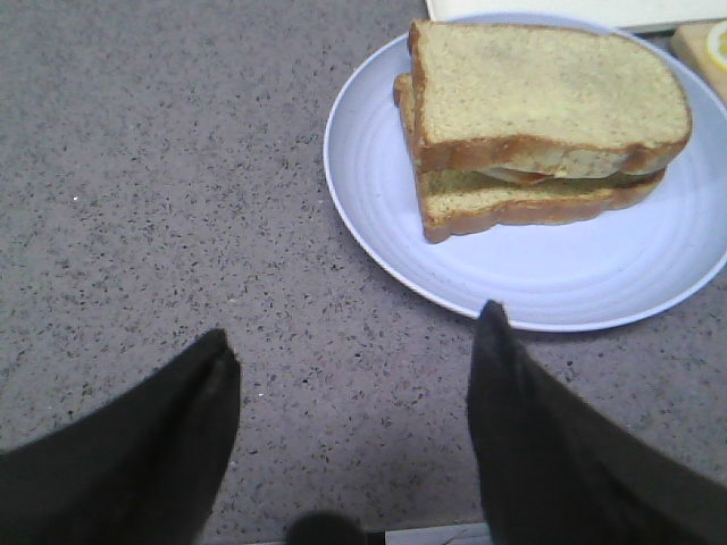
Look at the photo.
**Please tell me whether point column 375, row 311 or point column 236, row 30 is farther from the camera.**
point column 236, row 30

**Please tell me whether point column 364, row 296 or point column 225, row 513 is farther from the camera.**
point column 364, row 296

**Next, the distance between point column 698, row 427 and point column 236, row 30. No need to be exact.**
38cm

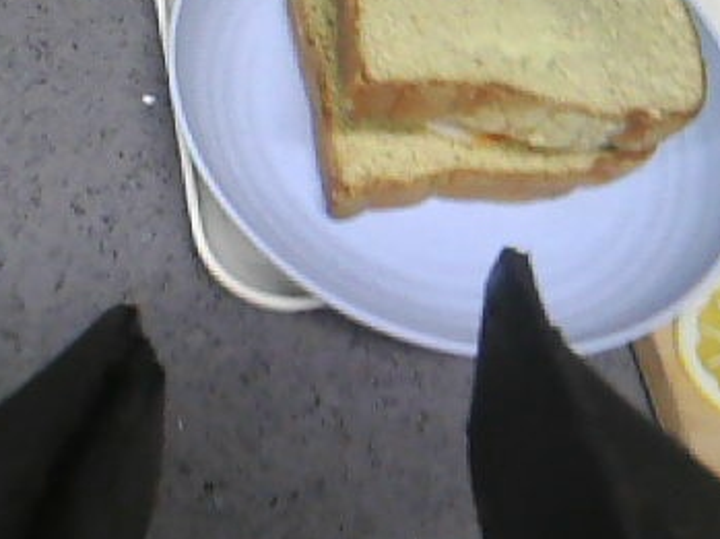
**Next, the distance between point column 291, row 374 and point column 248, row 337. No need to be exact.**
2cm

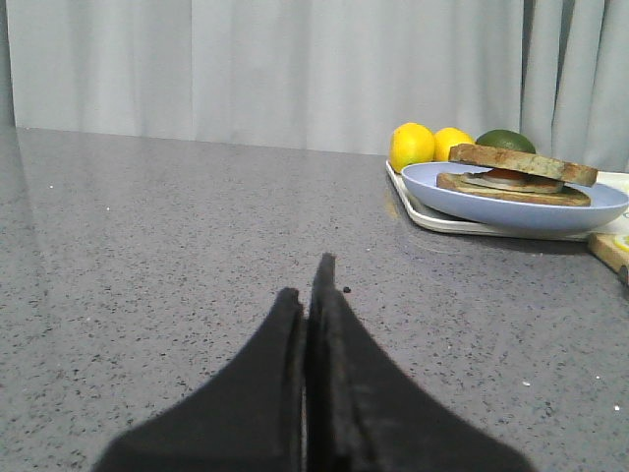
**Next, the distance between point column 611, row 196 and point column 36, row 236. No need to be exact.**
55cm

